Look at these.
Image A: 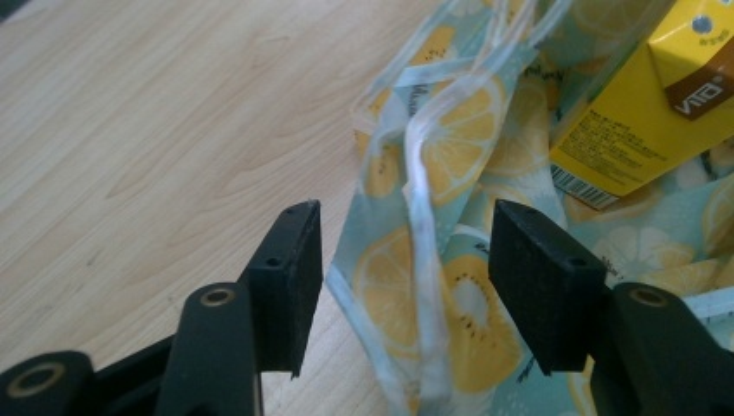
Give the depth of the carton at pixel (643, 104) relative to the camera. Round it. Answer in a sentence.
Seen from the camera, the carton at pixel (643, 104) lies at a depth of 5 inches.
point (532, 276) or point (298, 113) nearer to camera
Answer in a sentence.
When point (532, 276) and point (298, 113) are compared by distance to the camera, the closer is point (532, 276).
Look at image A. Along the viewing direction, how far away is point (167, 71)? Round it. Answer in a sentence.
Relative to the camera, point (167, 71) sits at a depth of 10 inches.
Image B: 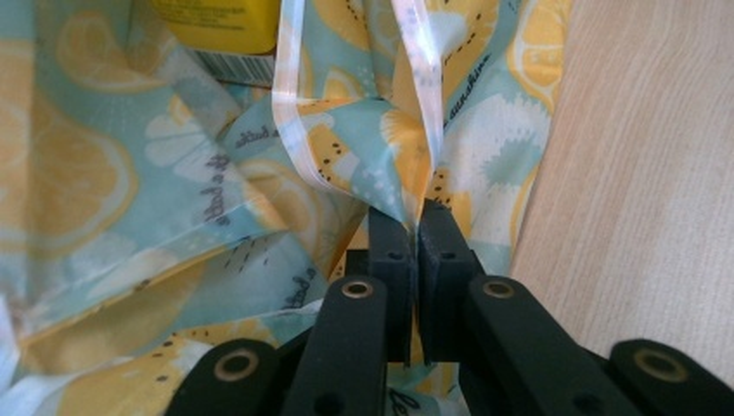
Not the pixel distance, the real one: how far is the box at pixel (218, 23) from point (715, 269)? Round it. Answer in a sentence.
In the real scene, the box at pixel (218, 23) and point (715, 269) are separated by 7 inches, point to point.
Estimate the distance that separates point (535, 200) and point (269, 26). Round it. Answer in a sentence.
The actual distance between point (535, 200) and point (269, 26) is close to 5 inches.
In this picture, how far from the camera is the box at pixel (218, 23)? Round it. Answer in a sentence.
In this image, the depth of the box at pixel (218, 23) is roughly 5 inches.
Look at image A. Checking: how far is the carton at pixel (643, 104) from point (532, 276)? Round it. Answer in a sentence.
The distance of the carton at pixel (643, 104) from point (532, 276) is about 4 inches.
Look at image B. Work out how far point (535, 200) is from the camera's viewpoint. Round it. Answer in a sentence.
In camera coordinates, point (535, 200) has a depth of 5 inches.
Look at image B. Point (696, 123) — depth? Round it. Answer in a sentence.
From the lens, point (696, 123) is about 6 inches away.
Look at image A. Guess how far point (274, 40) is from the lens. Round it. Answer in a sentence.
Point (274, 40) appears at a camera distance of 10 inches.
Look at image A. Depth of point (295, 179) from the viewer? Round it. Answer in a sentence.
The camera sees point (295, 179) at a depth of 9 inches.
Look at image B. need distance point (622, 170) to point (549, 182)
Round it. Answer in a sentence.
The vector from point (622, 170) to point (549, 182) has a length of 1 inch.
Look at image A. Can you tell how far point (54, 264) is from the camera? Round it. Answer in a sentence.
The camera is separated from point (54, 264) by 9 inches.
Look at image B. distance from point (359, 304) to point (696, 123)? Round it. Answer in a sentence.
The Euclidean distance from point (359, 304) to point (696, 123) measures 6 inches.
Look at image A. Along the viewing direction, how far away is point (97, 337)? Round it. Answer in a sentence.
The distance from the camera to point (97, 337) is 8 inches.
